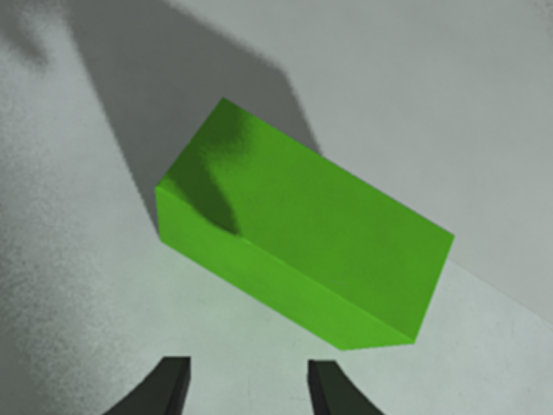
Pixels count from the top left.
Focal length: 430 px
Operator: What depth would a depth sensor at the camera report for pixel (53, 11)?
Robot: From where the picture was taken, pixel (53, 11) is about 243 millimeters away.
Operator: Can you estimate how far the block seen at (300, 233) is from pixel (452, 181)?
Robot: The vector from pixel (452, 181) to the block seen at (300, 233) has a length of 151 millimeters.
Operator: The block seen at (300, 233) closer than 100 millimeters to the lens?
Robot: No
